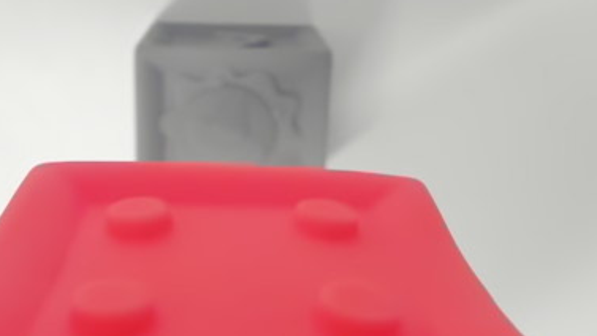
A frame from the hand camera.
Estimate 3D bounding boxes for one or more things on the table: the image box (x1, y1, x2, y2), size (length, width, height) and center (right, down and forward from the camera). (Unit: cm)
- gray block: [136, 22, 333, 165]; [5.4, 3.4, 5.2]; [-2.0, -2.5, 24.7] cm

